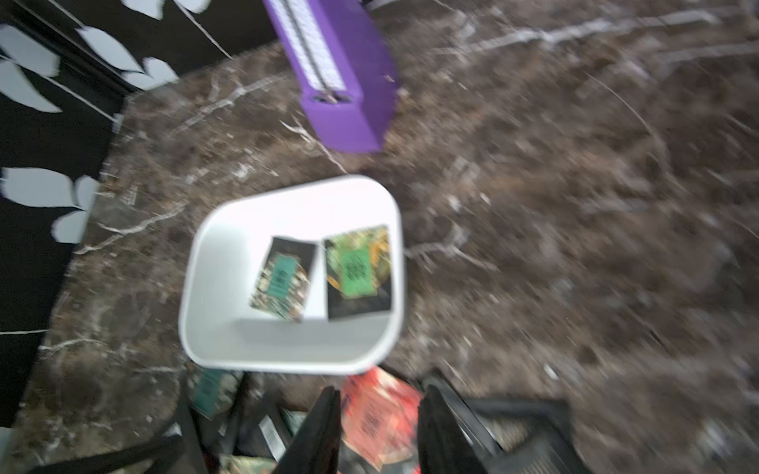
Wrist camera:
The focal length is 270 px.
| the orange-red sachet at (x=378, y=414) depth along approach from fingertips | 90mm |
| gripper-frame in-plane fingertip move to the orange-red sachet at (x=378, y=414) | right by 2mm, then down by 150mm |
